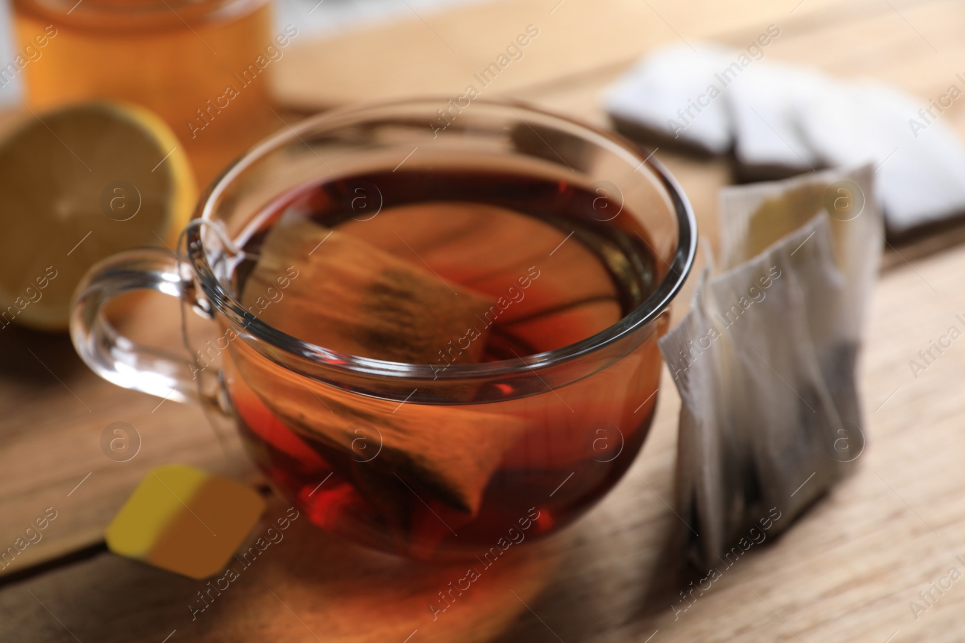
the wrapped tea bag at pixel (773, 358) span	76 millimetres
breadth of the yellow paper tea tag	30 millimetres
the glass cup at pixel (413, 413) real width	100 millimetres
